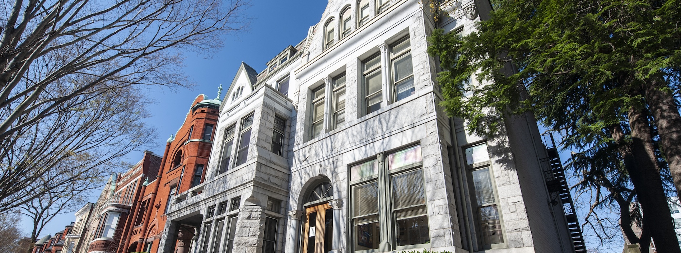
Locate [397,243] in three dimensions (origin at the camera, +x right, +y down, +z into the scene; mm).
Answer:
(1297, 2679, 8124)

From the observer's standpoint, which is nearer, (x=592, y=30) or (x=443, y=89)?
(x=592, y=30)

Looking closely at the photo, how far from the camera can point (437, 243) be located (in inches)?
285

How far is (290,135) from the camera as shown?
1351cm

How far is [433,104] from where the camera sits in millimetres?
8806

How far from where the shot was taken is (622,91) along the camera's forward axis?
6.76 meters

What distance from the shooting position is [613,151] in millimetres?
13673

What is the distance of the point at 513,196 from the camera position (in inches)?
298

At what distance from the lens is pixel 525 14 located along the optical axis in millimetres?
9671

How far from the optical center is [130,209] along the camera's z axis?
29.0 m

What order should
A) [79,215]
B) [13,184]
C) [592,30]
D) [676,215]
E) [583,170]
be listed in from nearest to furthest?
1. [592,30]
2. [13,184]
3. [583,170]
4. [79,215]
5. [676,215]

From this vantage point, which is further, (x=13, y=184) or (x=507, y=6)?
(x=13, y=184)

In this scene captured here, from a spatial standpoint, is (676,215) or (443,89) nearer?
(443,89)

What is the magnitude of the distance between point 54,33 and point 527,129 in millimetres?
13666

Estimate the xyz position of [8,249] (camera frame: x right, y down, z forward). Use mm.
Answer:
(-42018, 15607, 44875)

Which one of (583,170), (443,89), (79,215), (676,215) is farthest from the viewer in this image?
(676,215)

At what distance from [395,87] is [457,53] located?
7.84ft

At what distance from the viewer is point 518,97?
8.16m

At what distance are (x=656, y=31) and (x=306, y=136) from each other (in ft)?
30.9

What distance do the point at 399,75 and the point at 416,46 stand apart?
3.43ft

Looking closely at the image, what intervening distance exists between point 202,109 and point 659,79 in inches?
1029

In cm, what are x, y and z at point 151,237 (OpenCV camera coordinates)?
(-1222, 717, 2294)

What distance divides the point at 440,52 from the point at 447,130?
1957mm
